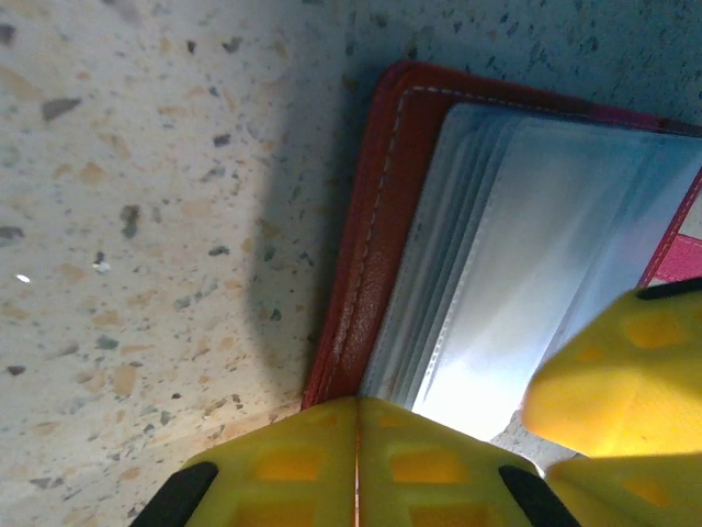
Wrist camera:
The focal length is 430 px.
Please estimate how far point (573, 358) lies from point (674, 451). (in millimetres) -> About 29 mm.
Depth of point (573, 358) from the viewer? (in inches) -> Point (573, 358) sits about 3.6 in away.
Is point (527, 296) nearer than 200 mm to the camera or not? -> Yes
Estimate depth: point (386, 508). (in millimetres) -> Estimated at 53 mm.
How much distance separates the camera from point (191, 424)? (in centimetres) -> Point (191, 424) sits about 7.3 cm away.
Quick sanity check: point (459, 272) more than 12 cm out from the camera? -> No
